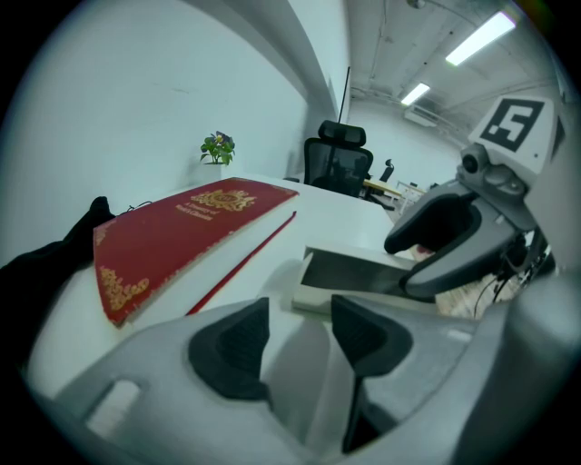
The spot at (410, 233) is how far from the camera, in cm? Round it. Approx. 13 centimeters.
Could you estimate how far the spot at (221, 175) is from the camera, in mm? Approx. 340 millimeters.
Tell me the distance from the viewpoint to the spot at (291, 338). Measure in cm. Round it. Approx. 9 centimeters.
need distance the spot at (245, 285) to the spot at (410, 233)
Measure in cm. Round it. Approx. 18 centimeters.
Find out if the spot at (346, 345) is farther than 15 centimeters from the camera No.
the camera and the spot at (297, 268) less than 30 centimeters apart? Yes.
